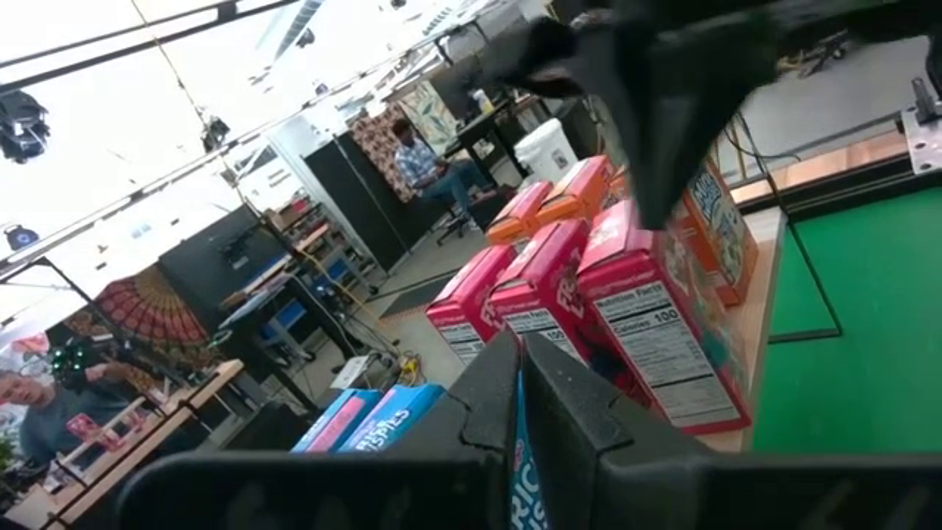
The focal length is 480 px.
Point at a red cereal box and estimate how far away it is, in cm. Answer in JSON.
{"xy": [649, 295], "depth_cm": 22.8}
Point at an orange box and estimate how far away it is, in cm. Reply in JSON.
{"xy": [717, 236], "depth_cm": 32.9}
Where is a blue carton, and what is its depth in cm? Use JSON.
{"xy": [406, 402], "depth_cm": 23.2}
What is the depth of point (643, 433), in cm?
6.2
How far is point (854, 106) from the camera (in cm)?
259.4
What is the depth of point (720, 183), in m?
0.353
